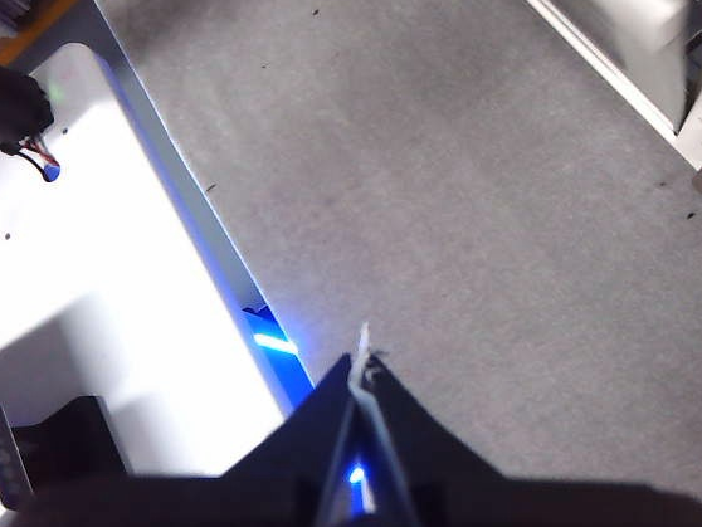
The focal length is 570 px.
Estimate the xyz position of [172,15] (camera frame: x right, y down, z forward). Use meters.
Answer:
(-0.150, -0.209, 0.482)

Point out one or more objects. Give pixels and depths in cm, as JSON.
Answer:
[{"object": "oven", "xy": [615, 10], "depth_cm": 27.5}, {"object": "grey table", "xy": [452, 210], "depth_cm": 37.7}]

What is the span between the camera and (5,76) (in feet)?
1.472

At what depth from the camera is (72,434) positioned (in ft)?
1.397

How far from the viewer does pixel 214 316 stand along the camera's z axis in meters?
0.422

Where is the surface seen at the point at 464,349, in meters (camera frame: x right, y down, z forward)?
(0.073, 0.055, 0.360)

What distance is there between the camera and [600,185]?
349 millimetres

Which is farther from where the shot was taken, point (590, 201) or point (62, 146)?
point (62, 146)

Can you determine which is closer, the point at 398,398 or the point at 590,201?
the point at 398,398

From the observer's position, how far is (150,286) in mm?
444

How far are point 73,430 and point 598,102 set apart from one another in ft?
1.418

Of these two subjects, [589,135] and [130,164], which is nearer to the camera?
[589,135]

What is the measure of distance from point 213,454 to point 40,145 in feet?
0.997

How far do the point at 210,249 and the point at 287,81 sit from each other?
143 millimetres

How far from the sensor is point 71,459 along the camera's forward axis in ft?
1.366

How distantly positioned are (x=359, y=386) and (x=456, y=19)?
35.4 cm

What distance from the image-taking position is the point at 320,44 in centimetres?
43.0

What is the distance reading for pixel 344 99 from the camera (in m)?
0.416
